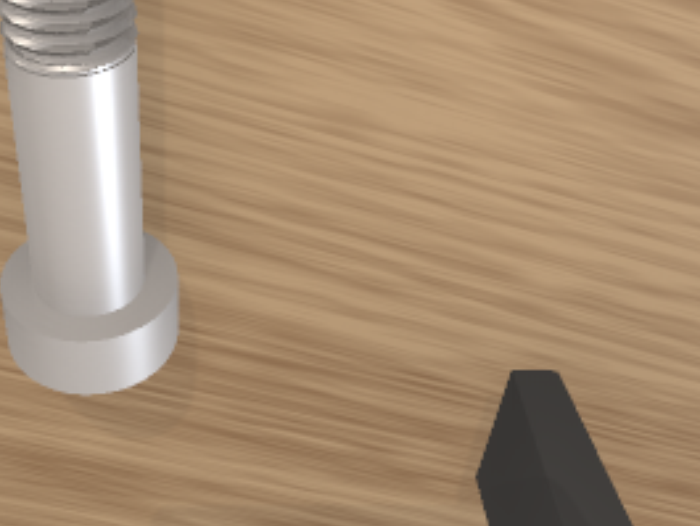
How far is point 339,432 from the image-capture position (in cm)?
13.7

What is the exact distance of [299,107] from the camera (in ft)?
0.33

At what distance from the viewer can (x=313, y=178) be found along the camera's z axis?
10.8cm

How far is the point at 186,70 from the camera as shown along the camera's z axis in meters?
0.10
